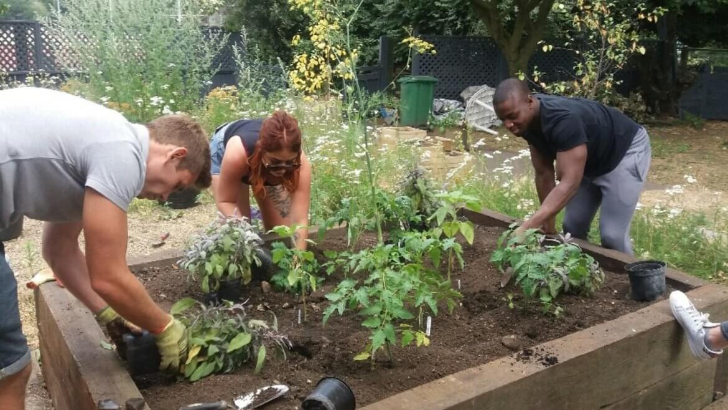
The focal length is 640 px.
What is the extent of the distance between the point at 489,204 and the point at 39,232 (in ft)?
12.4

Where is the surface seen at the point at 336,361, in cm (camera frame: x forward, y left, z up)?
(246, 11, -60)

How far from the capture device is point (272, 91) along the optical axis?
8148 mm

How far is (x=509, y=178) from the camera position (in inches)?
265

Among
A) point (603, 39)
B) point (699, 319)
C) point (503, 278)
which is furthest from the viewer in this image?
point (603, 39)

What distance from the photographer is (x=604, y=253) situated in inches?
140

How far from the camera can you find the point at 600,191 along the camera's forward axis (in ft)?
13.3

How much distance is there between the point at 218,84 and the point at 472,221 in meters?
9.70

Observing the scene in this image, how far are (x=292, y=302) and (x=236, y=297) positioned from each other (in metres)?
0.27

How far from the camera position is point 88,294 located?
8.01ft

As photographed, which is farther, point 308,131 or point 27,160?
point 308,131

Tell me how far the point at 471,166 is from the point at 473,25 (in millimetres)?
9192

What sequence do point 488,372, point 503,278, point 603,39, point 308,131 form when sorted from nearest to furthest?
point 488,372
point 503,278
point 308,131
point 603,39

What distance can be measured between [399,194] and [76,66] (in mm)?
6020

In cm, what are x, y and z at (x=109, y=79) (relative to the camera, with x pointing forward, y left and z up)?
(690, 274, 135)

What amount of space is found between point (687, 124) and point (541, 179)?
10.3m

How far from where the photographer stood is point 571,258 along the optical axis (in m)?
2.99

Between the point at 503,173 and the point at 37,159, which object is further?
the point at 503,173

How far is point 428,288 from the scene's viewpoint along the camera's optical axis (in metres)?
2.54

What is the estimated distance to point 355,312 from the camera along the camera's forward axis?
300cm

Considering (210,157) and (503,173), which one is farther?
(503,173)

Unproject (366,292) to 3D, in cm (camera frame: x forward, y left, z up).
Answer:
(237, -1, -32)

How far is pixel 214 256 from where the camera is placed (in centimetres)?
283
